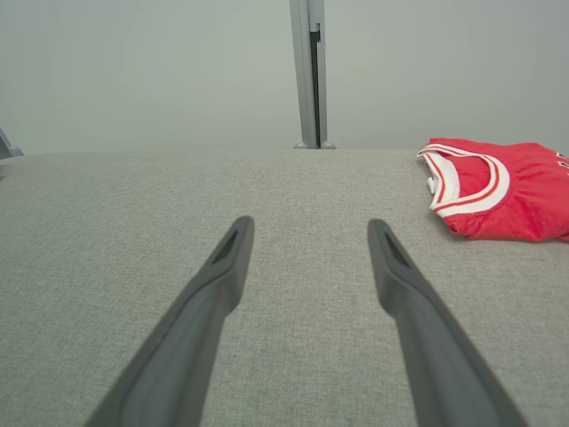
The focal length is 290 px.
Operator: the camera and point (156, 197) more than 0.2 meters apart?
Robot: Yes
Operator: Estimate how far from the lens point (333, 243) is.
Robot: I'd estimate 0.255 meters.
Operator: Are the camera and point (535, 292) separated by more than 0.48 meters?
Robot: No
